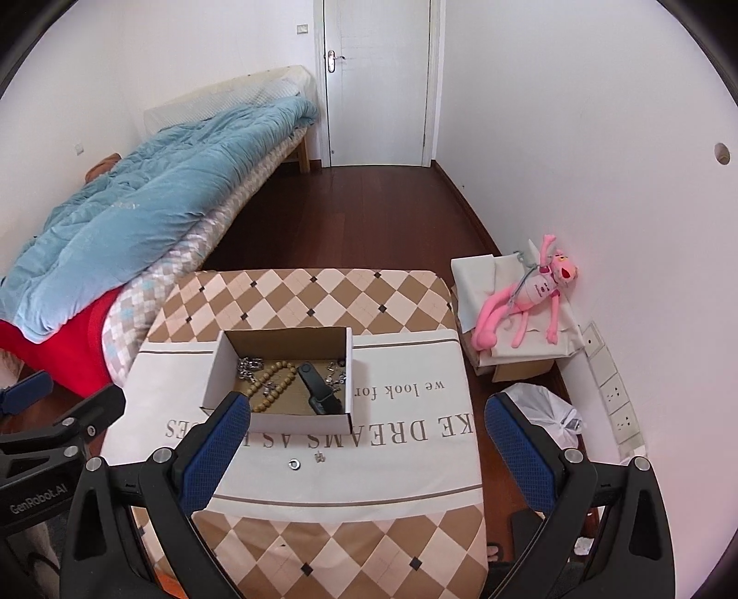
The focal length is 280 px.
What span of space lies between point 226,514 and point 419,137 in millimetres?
2526

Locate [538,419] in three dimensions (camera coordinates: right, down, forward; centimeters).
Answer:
(44.3, 27.6, 60.3)

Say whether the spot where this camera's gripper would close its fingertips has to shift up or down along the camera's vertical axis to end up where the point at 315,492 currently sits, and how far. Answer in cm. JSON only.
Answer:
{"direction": "down", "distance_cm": 17.4}

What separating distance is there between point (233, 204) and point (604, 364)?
1239 mm

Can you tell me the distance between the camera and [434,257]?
4.348ft

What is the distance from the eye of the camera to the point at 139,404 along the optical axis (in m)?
0.339

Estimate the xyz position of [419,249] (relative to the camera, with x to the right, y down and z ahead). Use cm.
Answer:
(26.3, -31.7, 136.9)

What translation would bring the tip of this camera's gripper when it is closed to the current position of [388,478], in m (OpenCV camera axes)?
(0.025, 0.159, 0.168)

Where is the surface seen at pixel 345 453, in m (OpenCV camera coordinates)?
(-0.026, 0.171, 0.319)

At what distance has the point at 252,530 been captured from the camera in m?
0.242

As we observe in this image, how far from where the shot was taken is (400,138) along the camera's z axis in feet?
6.633

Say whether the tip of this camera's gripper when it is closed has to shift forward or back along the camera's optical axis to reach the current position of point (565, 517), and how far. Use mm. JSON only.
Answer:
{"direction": "back", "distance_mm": 89}

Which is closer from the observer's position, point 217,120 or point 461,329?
point 461,329

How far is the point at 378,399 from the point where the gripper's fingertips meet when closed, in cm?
25.4

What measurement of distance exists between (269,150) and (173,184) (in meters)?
0.692

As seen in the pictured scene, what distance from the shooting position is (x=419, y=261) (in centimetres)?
130.7

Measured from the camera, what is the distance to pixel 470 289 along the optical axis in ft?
2.840

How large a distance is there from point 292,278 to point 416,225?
116.0 centimetres

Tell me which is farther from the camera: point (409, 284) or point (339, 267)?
point (339, 267)

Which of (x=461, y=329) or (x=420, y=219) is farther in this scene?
(x=420, y=219)

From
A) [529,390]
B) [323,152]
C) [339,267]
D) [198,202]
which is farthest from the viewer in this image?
[323,152]

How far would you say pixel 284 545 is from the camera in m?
0.234

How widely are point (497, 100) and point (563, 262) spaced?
0.880 m

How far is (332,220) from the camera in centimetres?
155.1

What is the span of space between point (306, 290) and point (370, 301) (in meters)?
0.120

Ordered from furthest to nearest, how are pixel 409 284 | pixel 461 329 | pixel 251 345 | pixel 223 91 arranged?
pixel 223 91
pixel 461 329
pixel 409 284
pixel 251 345

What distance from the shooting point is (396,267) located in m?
1.271
